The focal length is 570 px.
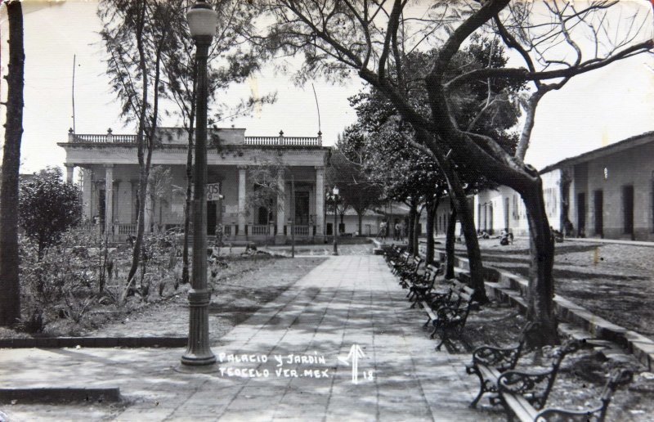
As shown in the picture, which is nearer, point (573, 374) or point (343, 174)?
point (573, 374)

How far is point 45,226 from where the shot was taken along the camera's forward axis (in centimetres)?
1309

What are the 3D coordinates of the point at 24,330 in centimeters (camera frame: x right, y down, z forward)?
(-400, 158, 751)

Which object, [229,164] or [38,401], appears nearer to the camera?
[38,401]

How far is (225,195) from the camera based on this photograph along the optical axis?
119 ft

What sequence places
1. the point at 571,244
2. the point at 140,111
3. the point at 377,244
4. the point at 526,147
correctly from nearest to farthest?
the point at 526,147
the point at 140,111
the point at 571,244
the point at 377,244

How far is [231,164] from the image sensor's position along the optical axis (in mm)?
35062

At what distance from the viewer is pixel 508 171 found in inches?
270

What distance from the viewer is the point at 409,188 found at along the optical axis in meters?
16.8

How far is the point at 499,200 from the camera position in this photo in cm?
3506

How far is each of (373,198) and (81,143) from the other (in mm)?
23780

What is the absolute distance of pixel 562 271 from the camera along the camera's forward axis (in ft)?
43.5

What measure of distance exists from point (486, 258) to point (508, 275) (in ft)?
27.1

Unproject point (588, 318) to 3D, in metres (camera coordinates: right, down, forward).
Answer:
(3.09, 1.27, 6.74)

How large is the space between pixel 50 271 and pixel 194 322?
14.5ft

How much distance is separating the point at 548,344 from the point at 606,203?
14.1 meters

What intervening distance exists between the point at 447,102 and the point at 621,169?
1172 centimetres

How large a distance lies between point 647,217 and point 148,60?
12.9 metres

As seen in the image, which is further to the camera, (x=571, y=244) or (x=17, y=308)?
(x=571, y=244)

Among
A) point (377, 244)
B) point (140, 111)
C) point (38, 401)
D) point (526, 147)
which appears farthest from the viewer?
point (377, 244)

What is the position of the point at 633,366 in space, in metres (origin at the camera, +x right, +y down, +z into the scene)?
(2.88, 1.46, 5.35)

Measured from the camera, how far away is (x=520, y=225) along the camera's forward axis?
31.1m

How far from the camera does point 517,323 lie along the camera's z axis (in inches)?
326
